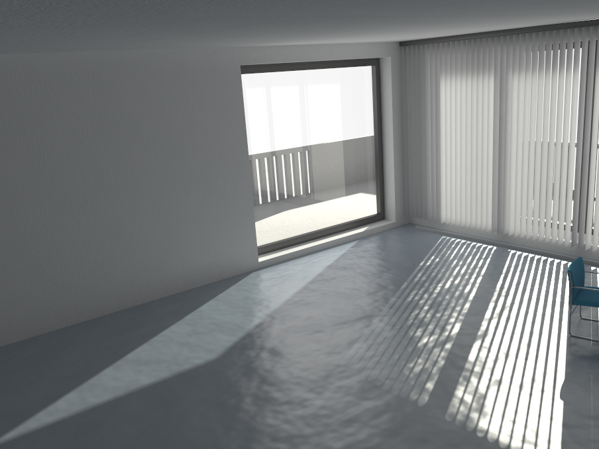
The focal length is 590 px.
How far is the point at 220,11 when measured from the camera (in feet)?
12.4

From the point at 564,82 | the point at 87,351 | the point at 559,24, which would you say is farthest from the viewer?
the point at 564,82

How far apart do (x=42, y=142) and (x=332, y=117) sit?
4666 millimetres

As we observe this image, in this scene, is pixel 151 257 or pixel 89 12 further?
pixel 151 257

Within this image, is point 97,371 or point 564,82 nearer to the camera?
point 97,371

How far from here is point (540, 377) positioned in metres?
5.25

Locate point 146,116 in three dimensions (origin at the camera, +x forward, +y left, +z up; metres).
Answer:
(7.43, 1.93, 1.35)

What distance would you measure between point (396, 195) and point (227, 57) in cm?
408

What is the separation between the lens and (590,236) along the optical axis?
813 centimetres

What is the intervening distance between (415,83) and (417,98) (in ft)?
0.89

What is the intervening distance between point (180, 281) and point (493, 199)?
4916 mm

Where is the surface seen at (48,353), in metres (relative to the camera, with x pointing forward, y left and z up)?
(6.49, 2.77, -1.43)

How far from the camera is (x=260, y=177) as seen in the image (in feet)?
29.6

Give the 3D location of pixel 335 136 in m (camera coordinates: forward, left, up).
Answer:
(9.85, -0.60, 1.48)

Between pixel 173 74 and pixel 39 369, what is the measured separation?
3882 millimetres

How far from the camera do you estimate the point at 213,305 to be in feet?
24.7

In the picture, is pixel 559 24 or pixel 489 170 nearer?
pixel 559 24

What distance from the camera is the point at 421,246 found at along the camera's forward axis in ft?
30.7

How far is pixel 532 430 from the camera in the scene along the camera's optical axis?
4.50 m

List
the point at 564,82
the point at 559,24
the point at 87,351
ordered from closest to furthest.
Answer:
1. the point at 87,351
2. the point at 559,24
3. the point at 564,82

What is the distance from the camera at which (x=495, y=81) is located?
28.6 ft

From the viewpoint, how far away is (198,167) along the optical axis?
7.99 meters

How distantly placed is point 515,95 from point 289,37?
3.70m
